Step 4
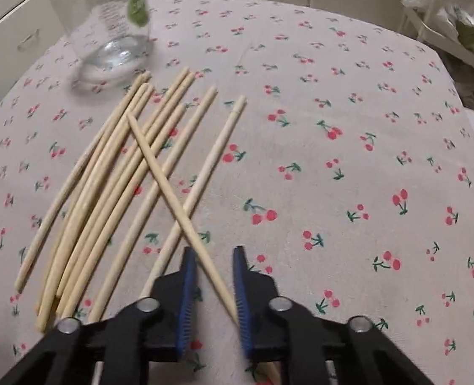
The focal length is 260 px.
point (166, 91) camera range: 0.191 m.
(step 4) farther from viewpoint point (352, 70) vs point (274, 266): Point (352, 70).
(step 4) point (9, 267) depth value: 0.124 m.
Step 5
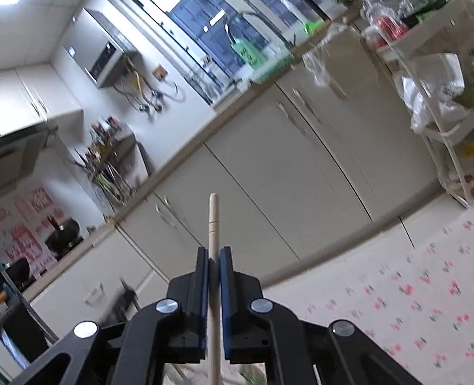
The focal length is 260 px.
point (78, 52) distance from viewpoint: 1.396 m.
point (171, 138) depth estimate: 1.692 m.
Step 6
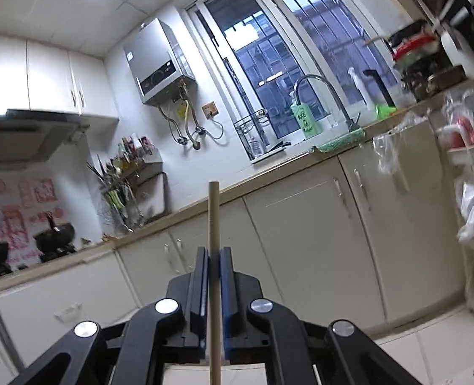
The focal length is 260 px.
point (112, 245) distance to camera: 1.225 m.
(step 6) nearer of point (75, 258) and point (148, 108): Point (75, 258).
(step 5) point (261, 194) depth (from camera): 1.070 m.
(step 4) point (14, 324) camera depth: 0.107 m.
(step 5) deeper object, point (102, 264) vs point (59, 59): Point (59, 59).
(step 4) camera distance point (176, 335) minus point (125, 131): -0.104 m.
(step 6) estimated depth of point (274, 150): 1.493 m.
